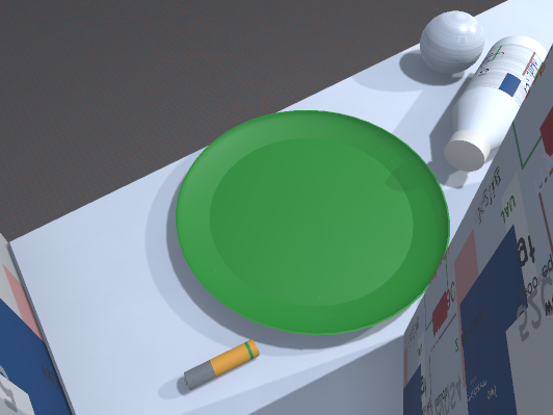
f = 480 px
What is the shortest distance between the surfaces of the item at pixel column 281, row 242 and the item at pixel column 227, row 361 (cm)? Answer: 1
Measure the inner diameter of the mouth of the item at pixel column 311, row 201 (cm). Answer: 19
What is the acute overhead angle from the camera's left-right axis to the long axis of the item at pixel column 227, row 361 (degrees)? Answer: 27
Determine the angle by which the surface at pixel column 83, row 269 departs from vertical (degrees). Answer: 90
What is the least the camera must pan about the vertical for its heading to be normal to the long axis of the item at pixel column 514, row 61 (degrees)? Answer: 56
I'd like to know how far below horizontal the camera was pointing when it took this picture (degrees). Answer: 54
